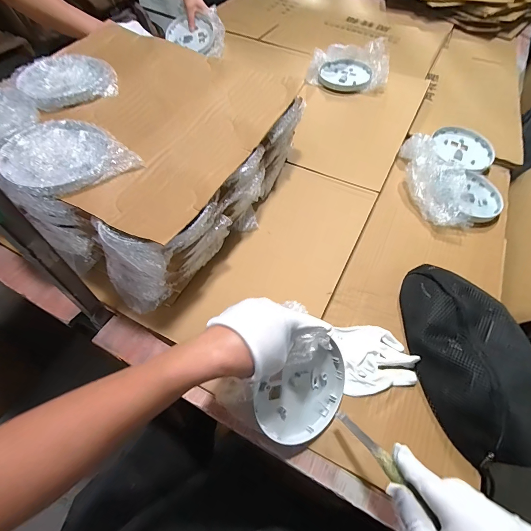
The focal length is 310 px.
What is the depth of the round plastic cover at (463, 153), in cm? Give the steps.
Endpoints: (431, 135), (494, 161)
Real span: about 15.3 cm
Span in pixels = sqrt((494 - 431)^2 + (161 - 135)^2) = 68 px
Depth = focal length * real span / span in pixels = 310 * 15.3 / 68 = 69.8 cm
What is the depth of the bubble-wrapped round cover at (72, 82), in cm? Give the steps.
Endpoints: (19, 90), (113, 68)
Real span: about 15.8 cm
Span in pixels = sqrt((113 - 19)^2 + (90 - 68)^2) = 97 px
Depth = focal length * real span / span in pixels = 310 * 15.8 / 97 = 50.5 cm
